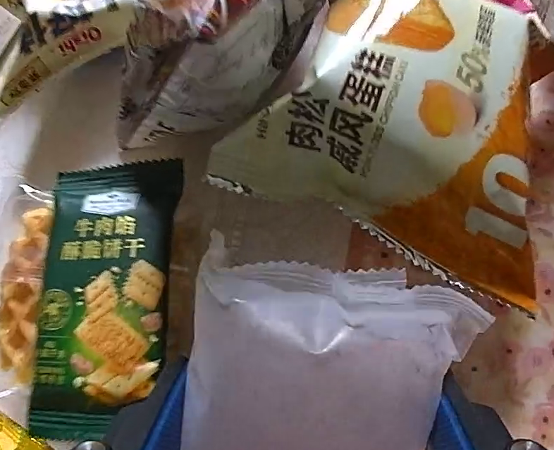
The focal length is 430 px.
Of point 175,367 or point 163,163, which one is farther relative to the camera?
point 163,163

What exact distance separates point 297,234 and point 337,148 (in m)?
0.05

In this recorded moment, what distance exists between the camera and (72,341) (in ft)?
0.40

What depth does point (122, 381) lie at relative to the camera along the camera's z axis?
115 mm

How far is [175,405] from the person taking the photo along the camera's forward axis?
93 mm

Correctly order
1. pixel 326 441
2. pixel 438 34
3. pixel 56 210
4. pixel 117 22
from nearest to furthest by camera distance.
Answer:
pixel 326 441 < pixel 438 34 < pixel 56 210 < pixel 117 22

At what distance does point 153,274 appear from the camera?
0.13 metres

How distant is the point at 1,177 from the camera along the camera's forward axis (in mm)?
212

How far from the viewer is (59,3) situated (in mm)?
171

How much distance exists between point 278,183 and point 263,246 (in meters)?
0.04

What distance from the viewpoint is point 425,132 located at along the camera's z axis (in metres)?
0.10

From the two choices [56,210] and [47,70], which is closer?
[56,210]

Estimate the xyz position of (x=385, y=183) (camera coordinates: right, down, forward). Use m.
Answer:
(0.028, -0.011, 0.110)

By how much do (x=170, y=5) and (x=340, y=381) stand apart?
0.11 meters

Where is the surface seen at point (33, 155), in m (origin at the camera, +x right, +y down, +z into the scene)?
(-0.135, -0.040, 0.211)

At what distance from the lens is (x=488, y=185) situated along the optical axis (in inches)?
4.05

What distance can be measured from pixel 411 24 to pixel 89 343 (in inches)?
5.30

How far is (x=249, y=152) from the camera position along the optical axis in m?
0.12

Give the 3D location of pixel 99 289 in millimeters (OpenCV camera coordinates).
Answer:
(-56, 20, 128)

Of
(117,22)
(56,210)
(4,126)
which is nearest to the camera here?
(56,210)

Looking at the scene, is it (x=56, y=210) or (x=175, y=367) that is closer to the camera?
(x=175, y=367)

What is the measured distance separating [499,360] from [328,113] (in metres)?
0.10

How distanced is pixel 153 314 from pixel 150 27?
0.282ft
